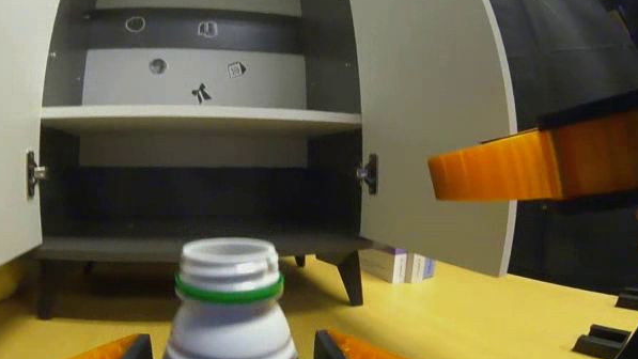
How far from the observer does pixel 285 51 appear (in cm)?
74.8

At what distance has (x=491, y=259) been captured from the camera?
0.31 metres

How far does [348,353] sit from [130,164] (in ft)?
2.05

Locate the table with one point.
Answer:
[491,321]

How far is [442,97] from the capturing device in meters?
0.36

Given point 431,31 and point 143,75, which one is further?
point 143,75

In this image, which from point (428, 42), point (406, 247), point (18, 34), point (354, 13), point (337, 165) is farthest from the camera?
point (337, 165)

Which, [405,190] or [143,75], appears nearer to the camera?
[405,190]

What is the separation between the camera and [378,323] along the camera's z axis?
0.48 metres

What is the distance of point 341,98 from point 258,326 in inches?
21.92

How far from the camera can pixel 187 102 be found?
2.212ft

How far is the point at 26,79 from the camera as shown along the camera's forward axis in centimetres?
27.1

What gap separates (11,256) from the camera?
243mm

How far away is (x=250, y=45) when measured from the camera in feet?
2.35

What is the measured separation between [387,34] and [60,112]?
18.04 inches

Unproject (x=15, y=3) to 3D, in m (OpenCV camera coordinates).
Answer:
(-0.303, -0.221, 0.207)

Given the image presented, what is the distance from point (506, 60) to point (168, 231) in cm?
54.7

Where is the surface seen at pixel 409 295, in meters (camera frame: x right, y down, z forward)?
(0.176, 0.235, 0.581)
